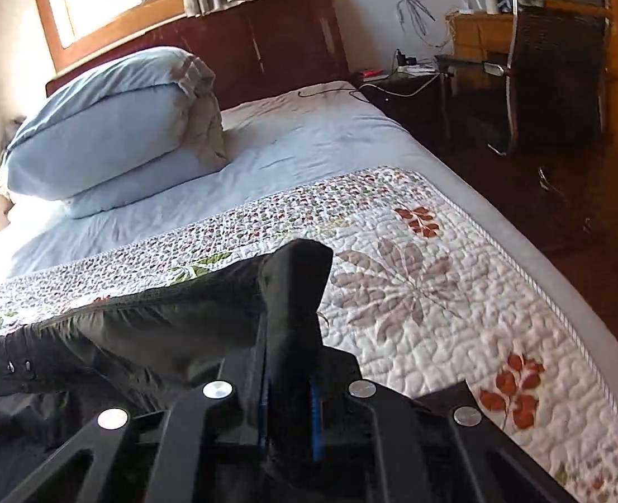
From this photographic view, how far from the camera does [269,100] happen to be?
149.2 cm

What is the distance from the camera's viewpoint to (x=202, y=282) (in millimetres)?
180

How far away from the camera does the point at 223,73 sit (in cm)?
149.8

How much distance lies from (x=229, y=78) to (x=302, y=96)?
0.417m

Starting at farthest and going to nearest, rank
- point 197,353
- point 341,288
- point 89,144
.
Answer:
point 89,144
point 341,288
point 197,353

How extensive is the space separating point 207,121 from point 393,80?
92.3cm

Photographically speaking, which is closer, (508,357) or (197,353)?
(197,353)

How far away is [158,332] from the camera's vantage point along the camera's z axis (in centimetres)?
17.3

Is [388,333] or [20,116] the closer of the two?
[388,333]

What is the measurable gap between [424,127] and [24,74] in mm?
2444

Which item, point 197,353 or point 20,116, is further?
point 20,116

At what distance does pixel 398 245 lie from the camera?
44.4cm

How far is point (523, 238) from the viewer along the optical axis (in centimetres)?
39.4

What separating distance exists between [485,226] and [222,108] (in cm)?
149.3

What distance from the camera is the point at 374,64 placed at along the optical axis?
1.634 meters

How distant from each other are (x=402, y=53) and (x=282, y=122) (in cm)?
102.0

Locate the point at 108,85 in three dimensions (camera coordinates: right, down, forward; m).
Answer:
(-0.575, -0.476, 0.777)

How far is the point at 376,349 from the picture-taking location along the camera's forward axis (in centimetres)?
32.3

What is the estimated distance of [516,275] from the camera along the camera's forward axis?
34.1cm

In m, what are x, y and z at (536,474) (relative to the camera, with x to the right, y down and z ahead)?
(0.047, 0.045, 0.047)

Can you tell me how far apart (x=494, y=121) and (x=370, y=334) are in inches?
33.47

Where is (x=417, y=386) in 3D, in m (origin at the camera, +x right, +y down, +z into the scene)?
(0.096, 0.119, 0.274)

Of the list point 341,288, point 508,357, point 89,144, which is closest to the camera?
point 508,357
